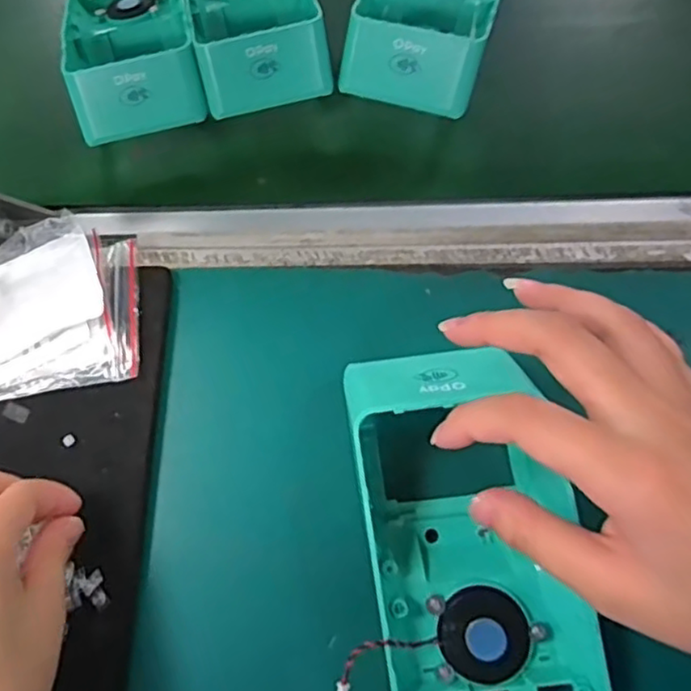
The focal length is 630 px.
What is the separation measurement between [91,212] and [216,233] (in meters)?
0.077

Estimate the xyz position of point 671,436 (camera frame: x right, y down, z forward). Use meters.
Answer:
(0.096, 0.023, 0.216)

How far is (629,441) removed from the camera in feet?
0.689

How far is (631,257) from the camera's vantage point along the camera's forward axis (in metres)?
0.361

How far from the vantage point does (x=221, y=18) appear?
38.7cm

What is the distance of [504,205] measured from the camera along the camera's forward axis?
1.205 ft

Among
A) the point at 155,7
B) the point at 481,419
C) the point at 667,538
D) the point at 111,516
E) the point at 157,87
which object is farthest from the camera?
the point at 155,7

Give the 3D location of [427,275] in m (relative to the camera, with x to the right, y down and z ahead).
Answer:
(0.043, -0.041, 0.347)

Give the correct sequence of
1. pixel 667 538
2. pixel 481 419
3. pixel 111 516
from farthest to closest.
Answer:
1. pixel 111 516
2. pixel 481 419
3. pixel 667 538

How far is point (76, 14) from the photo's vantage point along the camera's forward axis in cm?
36.7

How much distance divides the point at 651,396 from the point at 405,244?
0.549ft

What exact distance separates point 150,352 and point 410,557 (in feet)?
0.508

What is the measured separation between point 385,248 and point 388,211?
2.3cm

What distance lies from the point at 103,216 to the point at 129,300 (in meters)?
0.064

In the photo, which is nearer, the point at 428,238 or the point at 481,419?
the point at 481,419

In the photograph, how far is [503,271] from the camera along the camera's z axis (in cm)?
35.3

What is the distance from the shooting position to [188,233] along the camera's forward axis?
0.360 metres

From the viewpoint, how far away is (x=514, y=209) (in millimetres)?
366

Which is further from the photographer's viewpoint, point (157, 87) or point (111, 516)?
point (157, 87)

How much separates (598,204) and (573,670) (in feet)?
0.744

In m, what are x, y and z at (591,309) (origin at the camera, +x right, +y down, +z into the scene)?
(0.089, -0.017, 0.248)

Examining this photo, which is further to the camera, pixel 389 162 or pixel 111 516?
pixel 389 162

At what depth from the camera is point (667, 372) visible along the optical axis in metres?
0.236
